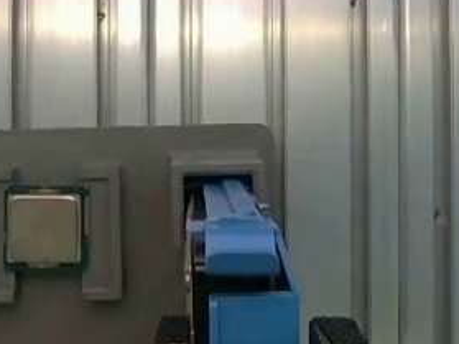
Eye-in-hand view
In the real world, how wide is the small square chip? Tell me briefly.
To grasp the small square chip, the gripper must open about 3.3 centimeters.
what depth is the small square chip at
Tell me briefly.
In this image, the depth of the small square chip is roughly 28.4 centimeters.
